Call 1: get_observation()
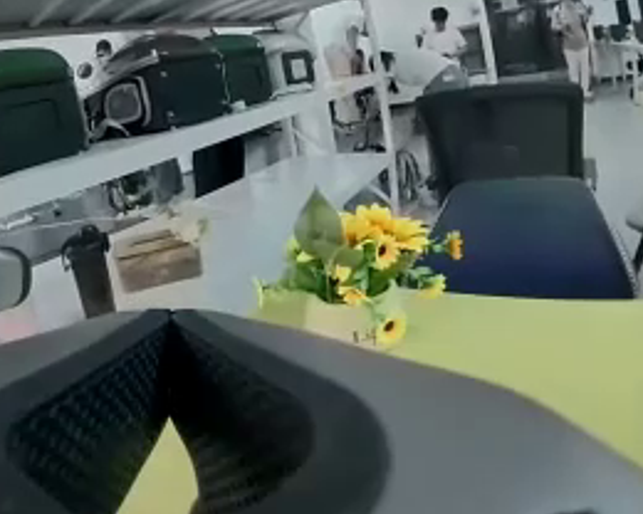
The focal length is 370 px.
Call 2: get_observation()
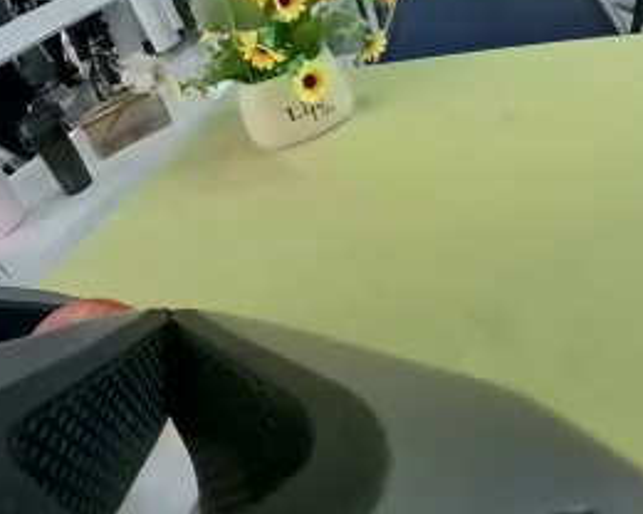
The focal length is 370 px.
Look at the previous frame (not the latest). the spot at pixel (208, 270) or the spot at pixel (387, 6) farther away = The spot at pixel (387, 6)
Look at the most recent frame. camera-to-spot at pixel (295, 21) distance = 0.31 m
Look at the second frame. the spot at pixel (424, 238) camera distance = 0.28 m
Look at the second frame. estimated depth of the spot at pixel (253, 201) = 0.35 m
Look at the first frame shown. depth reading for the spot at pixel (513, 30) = 4.68 m
